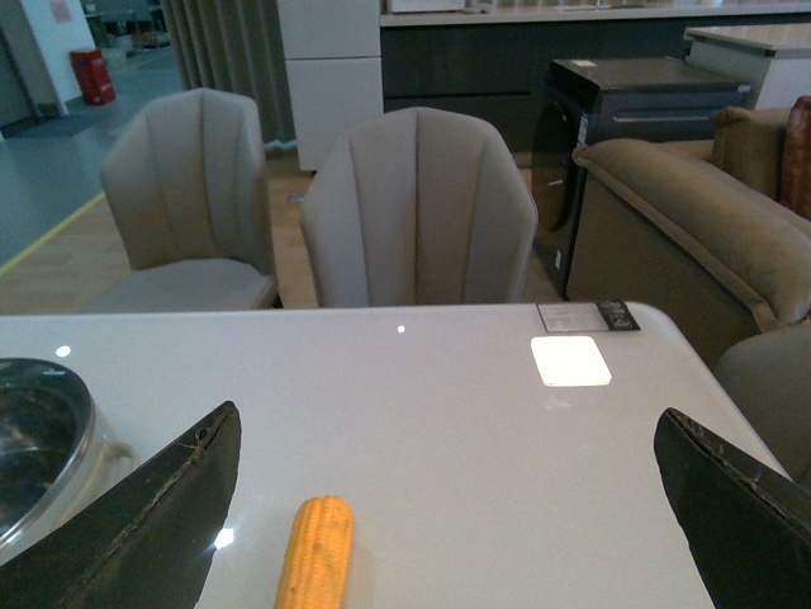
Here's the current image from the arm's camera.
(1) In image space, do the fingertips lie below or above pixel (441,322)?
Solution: Below.
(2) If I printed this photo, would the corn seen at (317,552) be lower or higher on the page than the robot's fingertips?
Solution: Lower.
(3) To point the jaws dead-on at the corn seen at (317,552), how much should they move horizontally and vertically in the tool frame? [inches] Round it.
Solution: 3in to the left and 11in down.
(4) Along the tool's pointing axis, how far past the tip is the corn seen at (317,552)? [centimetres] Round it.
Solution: 16cm.
